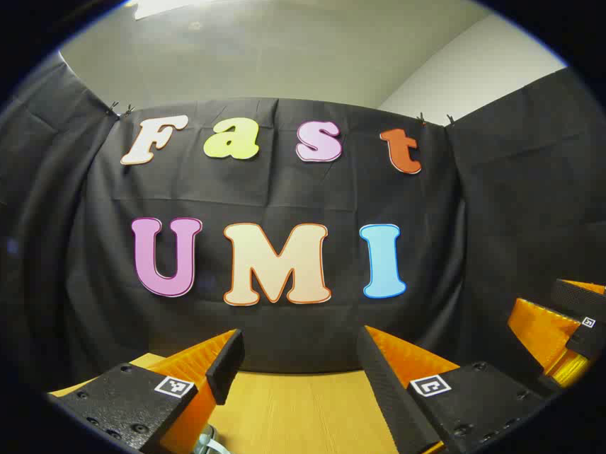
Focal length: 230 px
Question: Could you check if the point at column 484, row 232 is closer to the camera than 100cm?
Answer: Yes

Question: the point at column 324, row 180 further than 32cm from cam
Answer: Yes

Question: What's the spatial distance between the point at column 484, row 232 and the point at column 278, row 100 in centimetres? Number only.
Answer: 104.6

Question: Tell me the distance from the viewpoint to the point at column 493, row 262. (in centimetres) Number only.
Answer: 58.3

Question: Please give distance of the point at column 324, row 180 from the point at column 307, row 347. (in centimetres) Number only.
Answer: 64.8

Question: Find out if the point at column 307, row 347 is farther than 110cm from the camera
Answer: No

